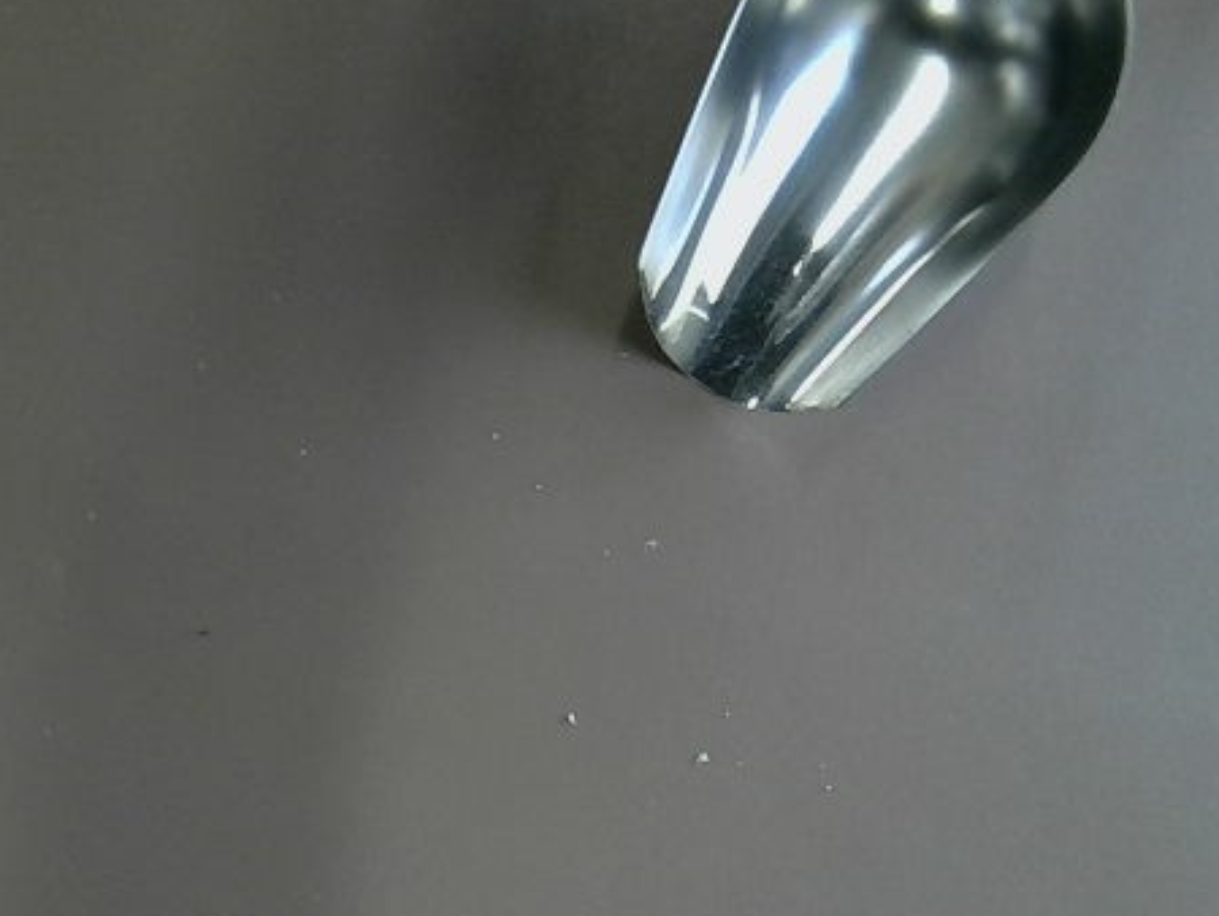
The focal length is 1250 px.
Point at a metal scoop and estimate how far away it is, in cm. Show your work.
Location: (895, 107)
Endpoints: (704, 87), (1019, 219)
Span in the image = sqrt((1019 - 704)**2 + (219 - 87)**2) = 342 px
Real span ~ 9.4 cm
Distance = focal length * real span / span in the image = 1250 * 9.4 / 342 = 34.4 cm
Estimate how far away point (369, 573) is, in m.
0.356
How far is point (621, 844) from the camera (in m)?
0.363
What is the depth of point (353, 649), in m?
0.357
